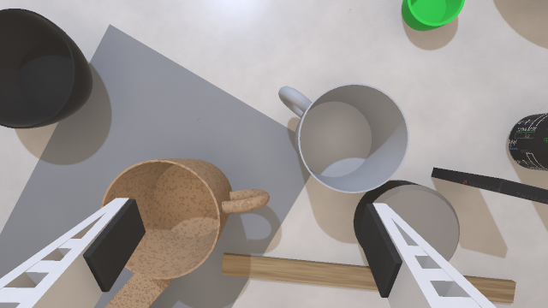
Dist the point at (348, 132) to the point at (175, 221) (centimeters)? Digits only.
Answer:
19.3
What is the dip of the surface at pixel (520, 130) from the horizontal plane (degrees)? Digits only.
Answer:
90
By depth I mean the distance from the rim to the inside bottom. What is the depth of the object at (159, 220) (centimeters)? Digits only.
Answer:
6.6
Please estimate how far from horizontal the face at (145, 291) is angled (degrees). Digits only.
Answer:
0
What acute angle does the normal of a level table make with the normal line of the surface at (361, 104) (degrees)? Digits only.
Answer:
89
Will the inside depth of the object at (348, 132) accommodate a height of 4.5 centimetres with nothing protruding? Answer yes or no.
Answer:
yes
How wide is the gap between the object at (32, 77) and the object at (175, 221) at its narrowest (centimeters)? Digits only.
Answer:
8.7
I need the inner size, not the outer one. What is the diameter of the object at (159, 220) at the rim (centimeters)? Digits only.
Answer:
8.6
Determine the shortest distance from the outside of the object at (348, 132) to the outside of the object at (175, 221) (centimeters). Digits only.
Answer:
3.9
